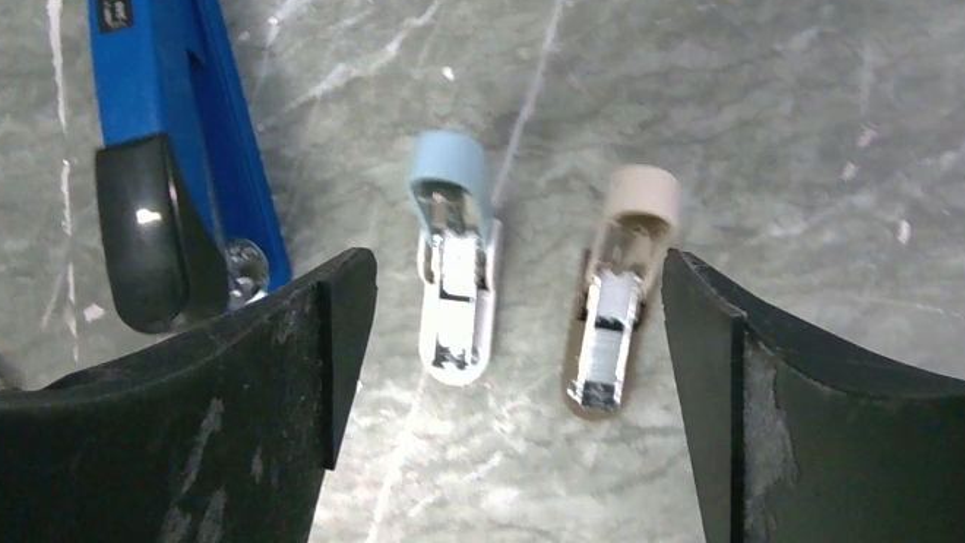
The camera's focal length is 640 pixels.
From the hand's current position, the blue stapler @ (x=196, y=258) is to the left.
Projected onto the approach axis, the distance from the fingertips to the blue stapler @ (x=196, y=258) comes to 32 millimeters.
